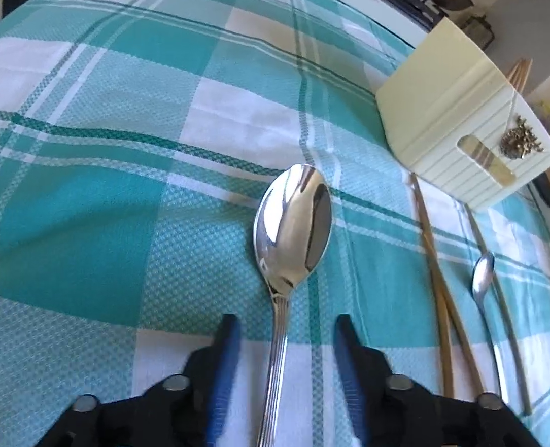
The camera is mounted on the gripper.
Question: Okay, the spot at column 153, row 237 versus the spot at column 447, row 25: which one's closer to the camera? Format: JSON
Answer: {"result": "spot at column 153, row 237"}

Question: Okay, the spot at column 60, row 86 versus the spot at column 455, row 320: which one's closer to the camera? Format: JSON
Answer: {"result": "spot at column 60, row 86"}

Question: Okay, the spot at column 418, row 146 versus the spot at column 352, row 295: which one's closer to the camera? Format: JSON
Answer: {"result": "spot at column 352, row 295"}

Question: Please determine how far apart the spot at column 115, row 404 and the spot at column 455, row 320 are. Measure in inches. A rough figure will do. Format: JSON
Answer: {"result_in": 8}

